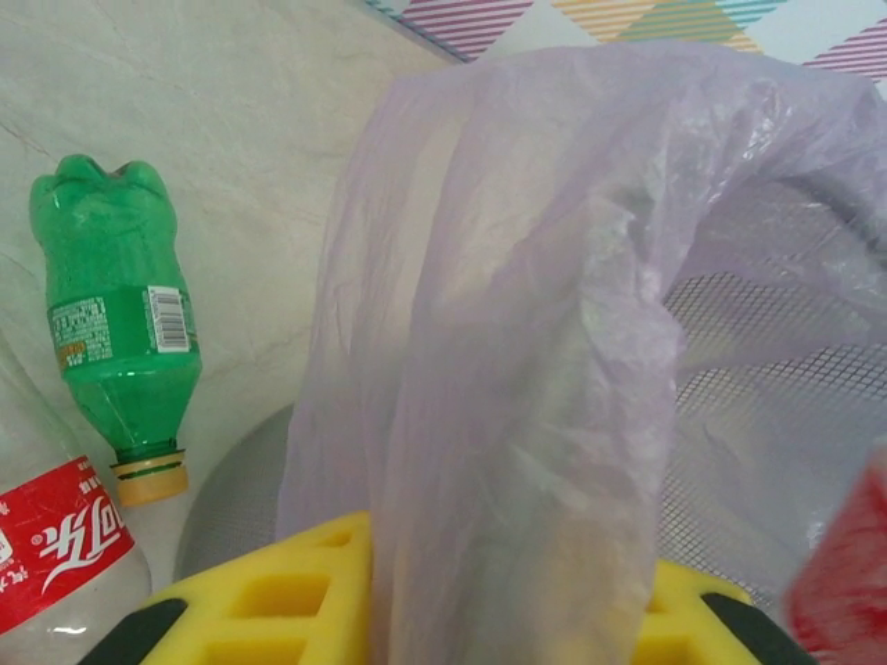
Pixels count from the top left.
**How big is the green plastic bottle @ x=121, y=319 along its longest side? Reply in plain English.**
The actual length of the green plastic bottle @ x=121, y=319 is close to 6.4 inches.

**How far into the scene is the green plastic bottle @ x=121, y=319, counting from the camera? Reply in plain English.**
The green plastic bottle @ x=121, y=319 is at a depth of 9.5 inches.

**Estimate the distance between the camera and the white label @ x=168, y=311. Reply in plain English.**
The distance from the camera to the white label @ x=168, y=311 is 10.0 inches.

